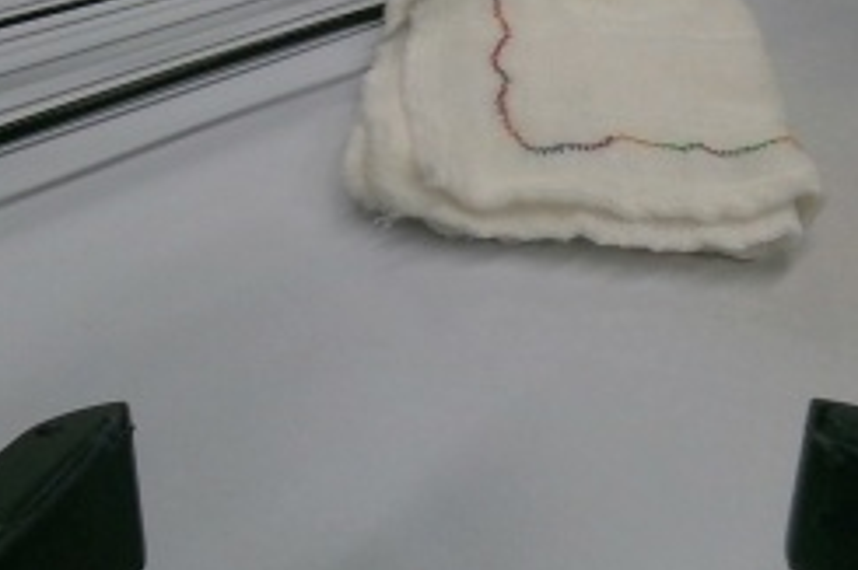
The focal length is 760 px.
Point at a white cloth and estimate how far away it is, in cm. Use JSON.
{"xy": [569, 120], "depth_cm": 22.7}
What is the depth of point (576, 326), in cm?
19.8
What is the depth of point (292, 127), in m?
0.238
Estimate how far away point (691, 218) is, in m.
0.210
